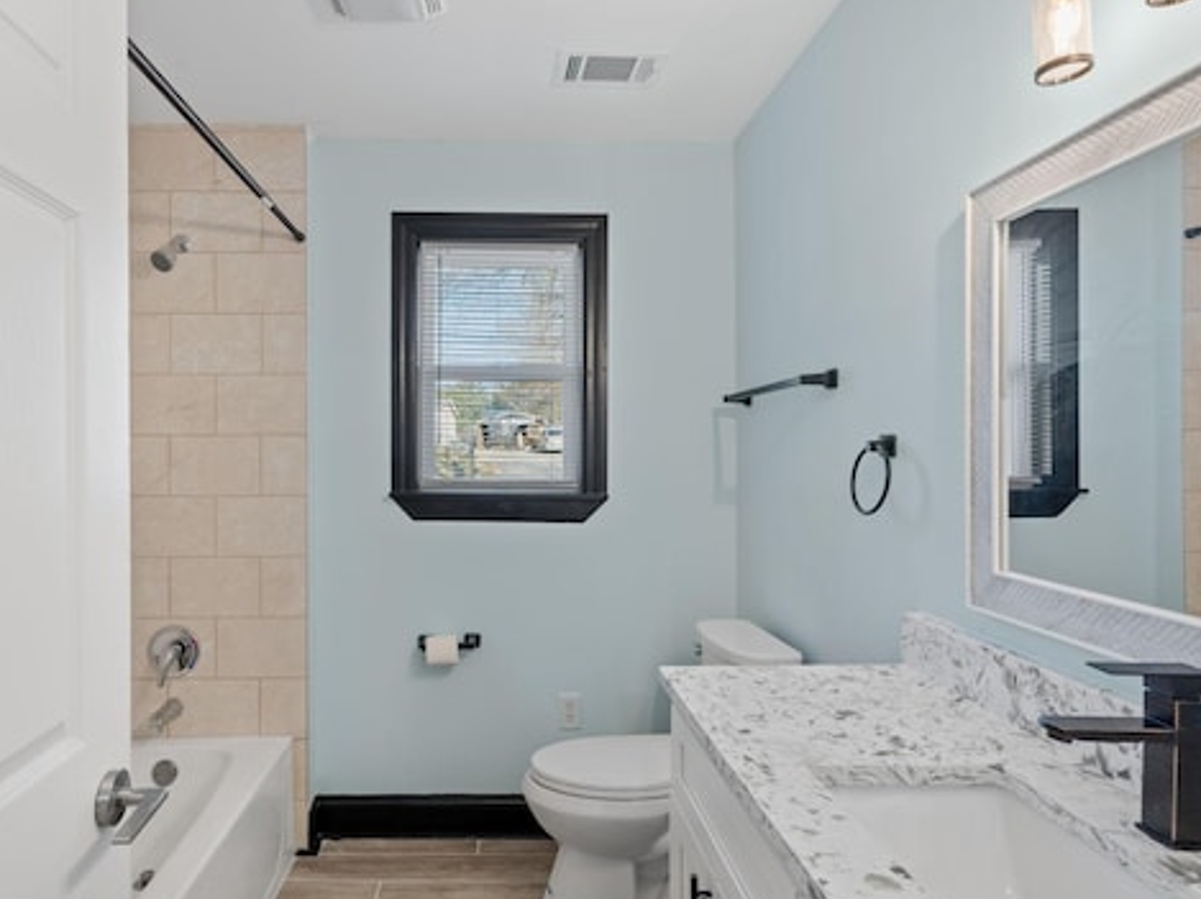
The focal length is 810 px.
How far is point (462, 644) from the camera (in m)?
2.719
